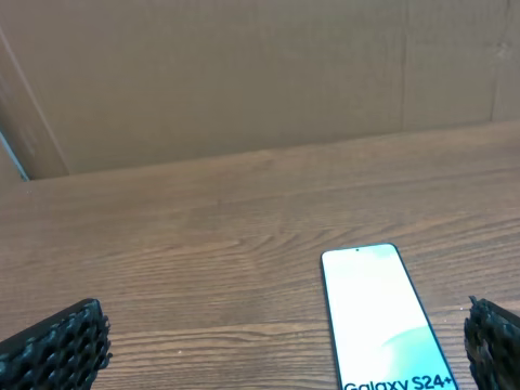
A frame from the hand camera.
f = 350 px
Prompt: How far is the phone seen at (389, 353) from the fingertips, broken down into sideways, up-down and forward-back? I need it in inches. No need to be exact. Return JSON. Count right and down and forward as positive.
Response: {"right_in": 3, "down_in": 6, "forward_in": 4}

